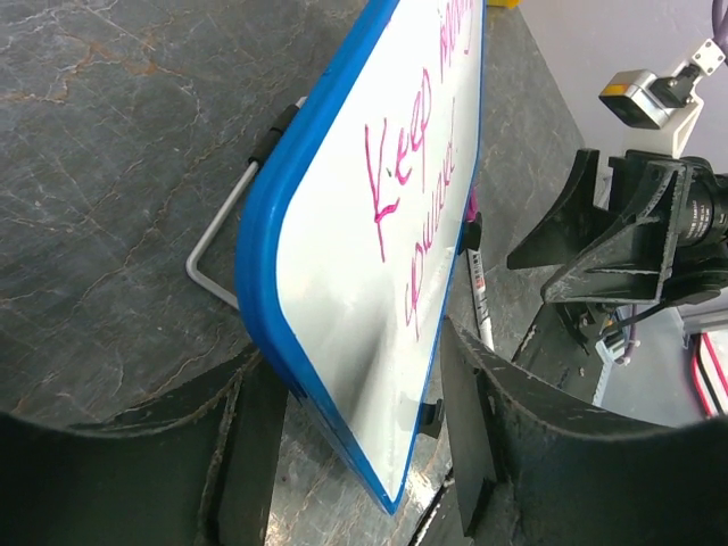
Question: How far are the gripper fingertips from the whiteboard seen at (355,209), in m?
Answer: about 0.054 m

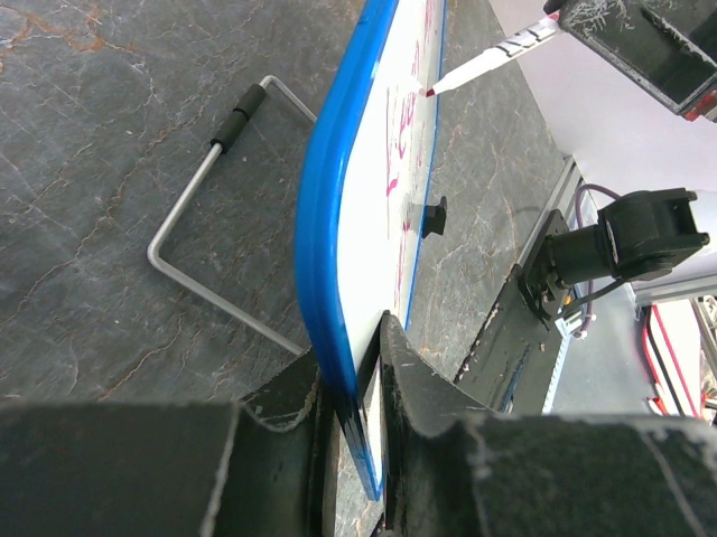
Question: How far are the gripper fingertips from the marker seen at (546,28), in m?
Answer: about 0.168 m

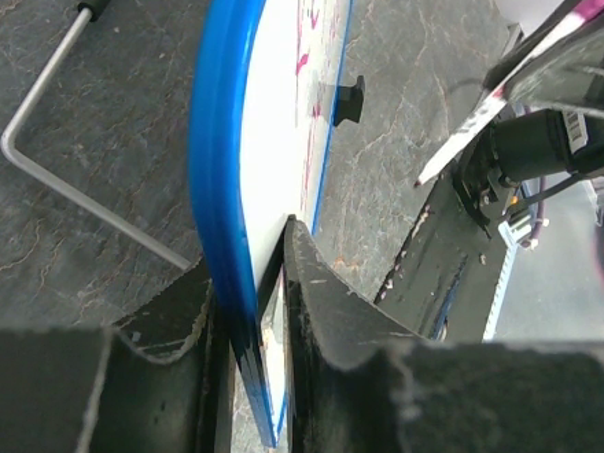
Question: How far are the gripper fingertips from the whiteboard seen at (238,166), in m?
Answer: about 0.084 m

